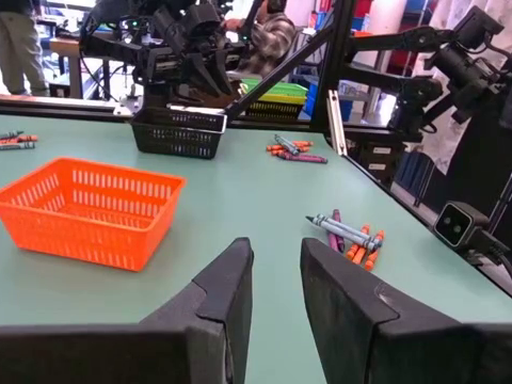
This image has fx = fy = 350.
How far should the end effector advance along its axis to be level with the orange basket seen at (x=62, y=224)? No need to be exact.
17cm
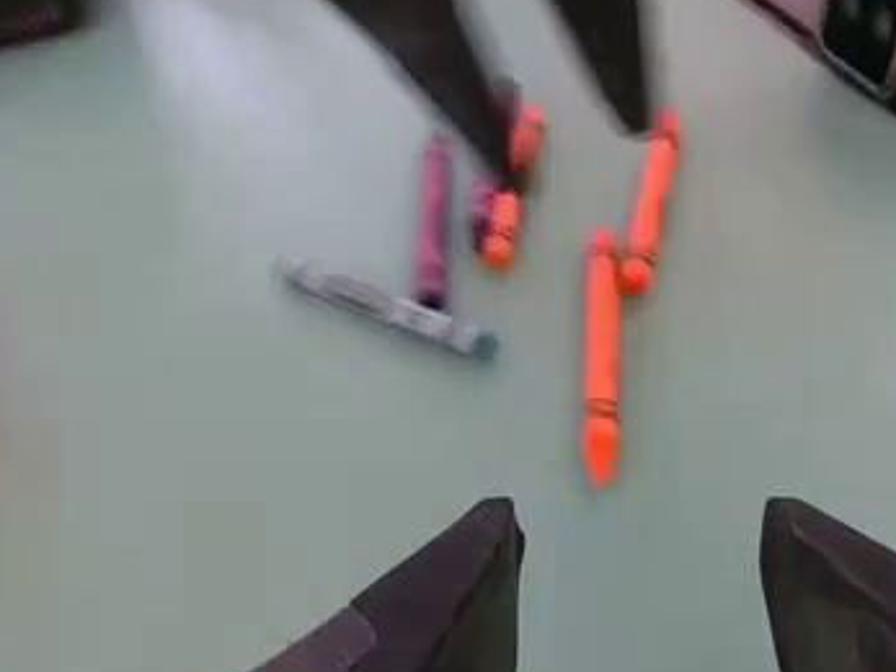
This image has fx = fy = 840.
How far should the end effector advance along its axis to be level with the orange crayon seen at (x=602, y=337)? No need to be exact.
13cm
